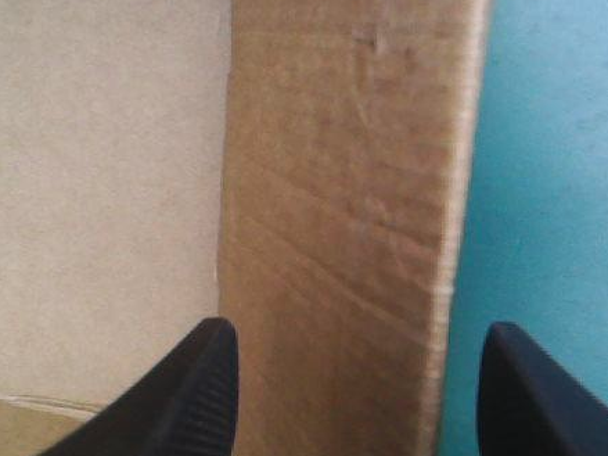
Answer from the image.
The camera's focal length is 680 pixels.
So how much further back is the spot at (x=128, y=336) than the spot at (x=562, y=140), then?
Around 4.2 cm deeper.
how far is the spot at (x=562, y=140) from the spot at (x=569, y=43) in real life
My estimate is 2.7 cm.
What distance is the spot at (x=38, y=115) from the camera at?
Maybe 22.6 cm.
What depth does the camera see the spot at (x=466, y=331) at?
Approximately 20.8 cm.
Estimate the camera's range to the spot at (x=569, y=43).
About 18.5 cm.
